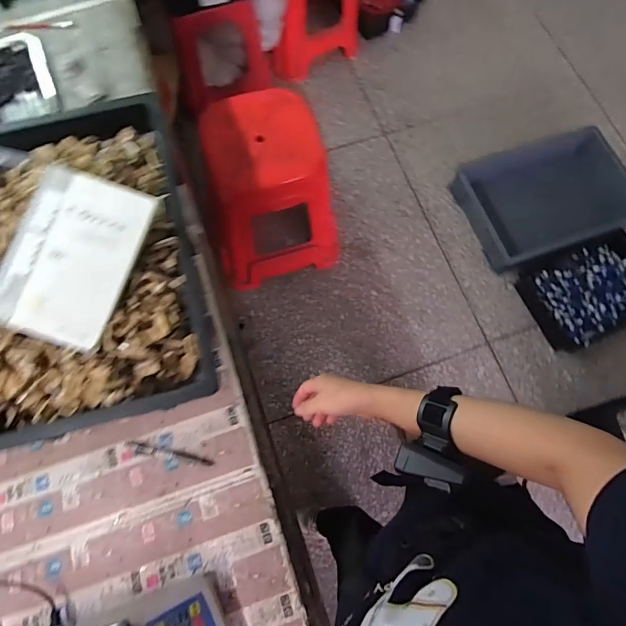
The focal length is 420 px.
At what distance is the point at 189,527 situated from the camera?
0.62 meters

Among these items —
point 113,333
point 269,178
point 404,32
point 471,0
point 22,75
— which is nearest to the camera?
point 113,333

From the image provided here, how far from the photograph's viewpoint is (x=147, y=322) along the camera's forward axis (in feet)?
1.75

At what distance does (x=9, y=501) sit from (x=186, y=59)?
5.002 ft

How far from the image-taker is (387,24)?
2.01 m

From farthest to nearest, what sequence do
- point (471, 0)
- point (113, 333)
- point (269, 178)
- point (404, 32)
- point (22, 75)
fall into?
point (471, 0) > point (404, 32) > point (269, 178) > point (22, 75) > point (113, 333)

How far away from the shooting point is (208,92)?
170.3 cm

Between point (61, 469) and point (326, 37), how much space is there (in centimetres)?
196.9

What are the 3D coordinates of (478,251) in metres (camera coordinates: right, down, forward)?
(0.648, -0.242, 1.627)

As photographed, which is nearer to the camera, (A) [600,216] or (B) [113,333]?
(B) [113,333]

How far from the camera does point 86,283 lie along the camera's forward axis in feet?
1.65

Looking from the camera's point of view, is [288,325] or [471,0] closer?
[288,325]

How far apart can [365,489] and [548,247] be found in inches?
43.66

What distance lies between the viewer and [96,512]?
62.9 centimetres

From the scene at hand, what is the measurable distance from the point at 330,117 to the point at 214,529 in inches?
69.66

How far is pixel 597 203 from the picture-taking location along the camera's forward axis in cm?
166.9

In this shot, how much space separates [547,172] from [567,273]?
1.542 ft

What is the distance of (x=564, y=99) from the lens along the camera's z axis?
2.18 metres

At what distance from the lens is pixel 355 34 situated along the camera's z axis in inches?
78.07

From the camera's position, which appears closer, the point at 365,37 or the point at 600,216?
the point at 600,216

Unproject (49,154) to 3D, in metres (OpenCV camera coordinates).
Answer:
(-0.394, -0.236, 0.621)

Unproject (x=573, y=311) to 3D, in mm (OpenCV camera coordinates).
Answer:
(954, -5, 1523)

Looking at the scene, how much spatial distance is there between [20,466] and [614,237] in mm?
1962
